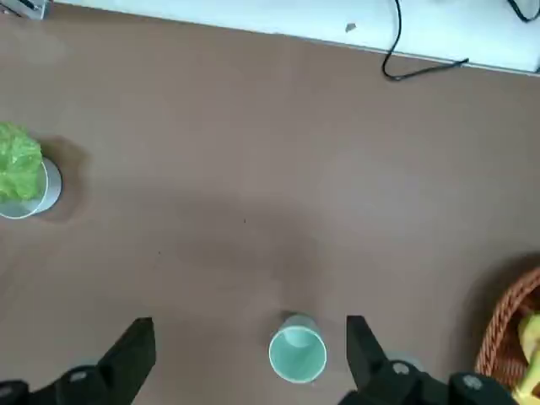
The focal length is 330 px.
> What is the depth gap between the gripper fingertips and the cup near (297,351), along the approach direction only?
Close to 0.333 m.
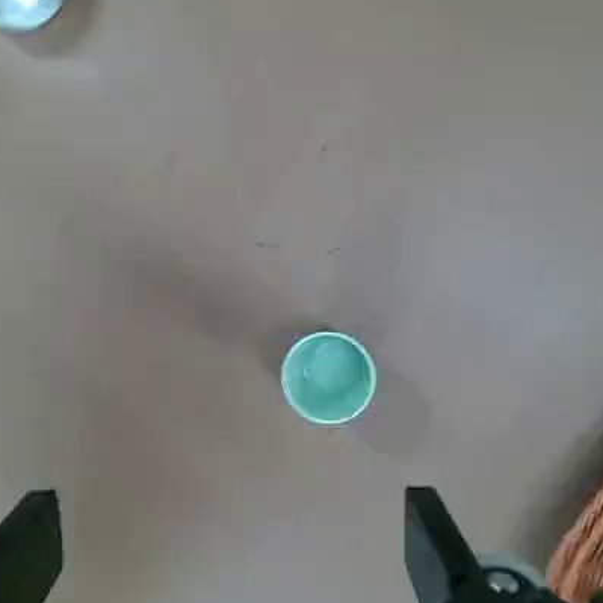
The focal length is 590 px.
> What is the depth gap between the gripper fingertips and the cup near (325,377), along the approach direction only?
Close to 0.399 m.
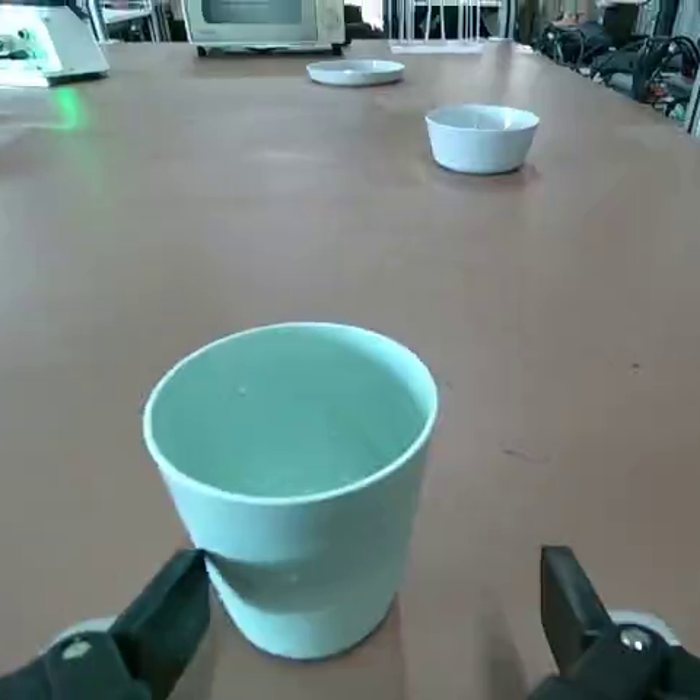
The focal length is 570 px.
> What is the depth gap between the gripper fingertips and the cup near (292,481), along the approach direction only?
Close to 0.044 m.
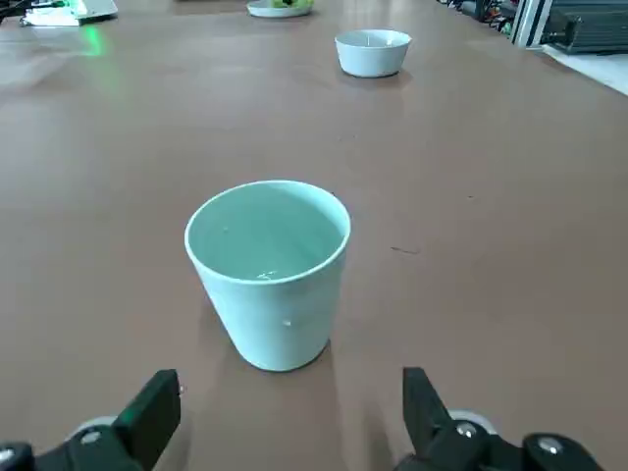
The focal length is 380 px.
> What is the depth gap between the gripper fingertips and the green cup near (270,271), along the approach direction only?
Close to 0.088 m.
